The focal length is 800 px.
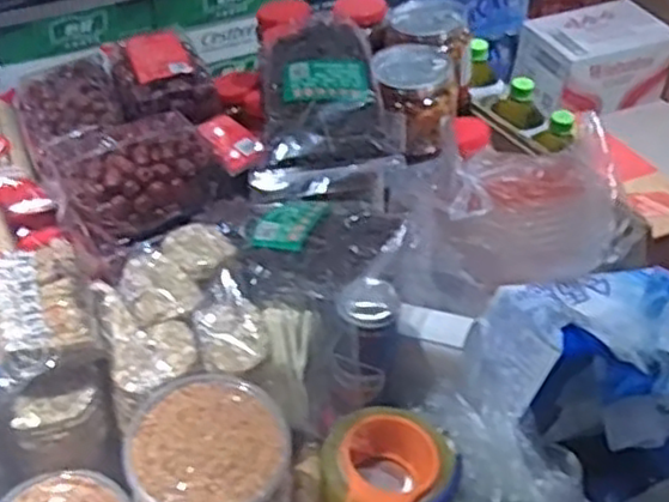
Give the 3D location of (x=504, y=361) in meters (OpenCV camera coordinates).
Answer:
(0.159, 0.104, 0.788)

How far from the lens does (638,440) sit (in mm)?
815

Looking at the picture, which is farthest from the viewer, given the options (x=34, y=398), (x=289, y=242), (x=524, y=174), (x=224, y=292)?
(x=524, y=174)

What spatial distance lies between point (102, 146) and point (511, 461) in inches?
19.96

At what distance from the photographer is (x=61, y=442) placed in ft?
1.928

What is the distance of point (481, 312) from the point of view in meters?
0.828

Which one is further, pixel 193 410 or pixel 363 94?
pixel 363 94

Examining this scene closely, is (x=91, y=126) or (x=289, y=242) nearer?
(x=289, y=242)

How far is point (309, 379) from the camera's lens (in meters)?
0.733

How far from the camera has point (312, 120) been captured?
0.816 metres

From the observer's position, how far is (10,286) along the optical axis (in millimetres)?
578

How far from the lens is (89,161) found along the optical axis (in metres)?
0.801

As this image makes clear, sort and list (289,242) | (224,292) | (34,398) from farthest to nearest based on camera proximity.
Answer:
1. (289,242)
2. (224,292)
3. (34,398)

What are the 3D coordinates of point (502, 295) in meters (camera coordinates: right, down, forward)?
(0.157, 0.041, 0.787)

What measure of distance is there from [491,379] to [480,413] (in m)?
0.046

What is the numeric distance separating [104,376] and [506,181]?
429 mm

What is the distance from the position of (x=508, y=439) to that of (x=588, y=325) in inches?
4.99

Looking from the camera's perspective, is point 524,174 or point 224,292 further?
point 524,174

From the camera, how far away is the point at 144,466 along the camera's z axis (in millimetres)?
543

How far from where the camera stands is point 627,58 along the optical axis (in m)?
2.388

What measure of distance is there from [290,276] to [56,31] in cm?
135.5

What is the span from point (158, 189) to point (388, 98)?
0.969 feet

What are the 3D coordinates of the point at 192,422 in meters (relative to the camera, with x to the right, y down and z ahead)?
(-0.103, 0.121, 0.566)
